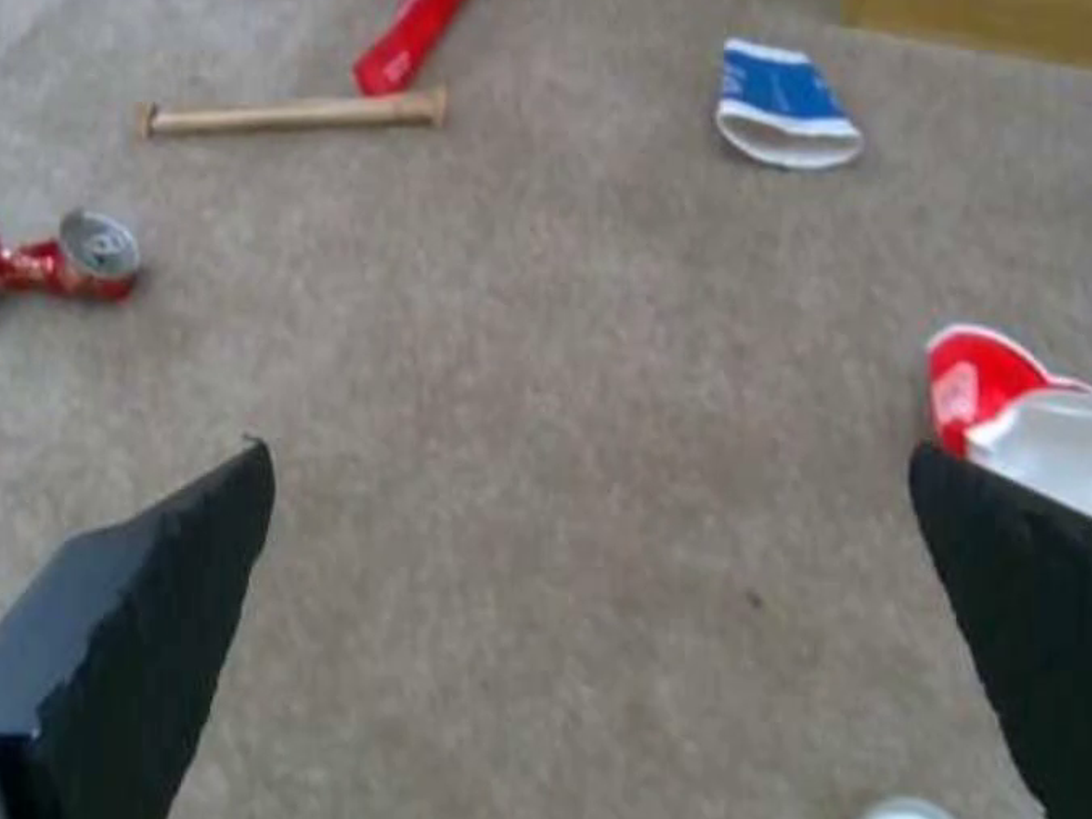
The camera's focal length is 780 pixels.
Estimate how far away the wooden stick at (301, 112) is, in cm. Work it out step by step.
True size ~ 26.8 cm
Edges: (137, 119), (445, 106)
Size in the image = sqrt((445 - 137)**2 + (119 - 106)**2) = 308 px
Depth = focal length * true size / size in the image = 780 * 26.8 / 308 = 67.9 cm
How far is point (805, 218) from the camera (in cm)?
59.5
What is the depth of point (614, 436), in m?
0.488
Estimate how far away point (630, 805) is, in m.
0.372
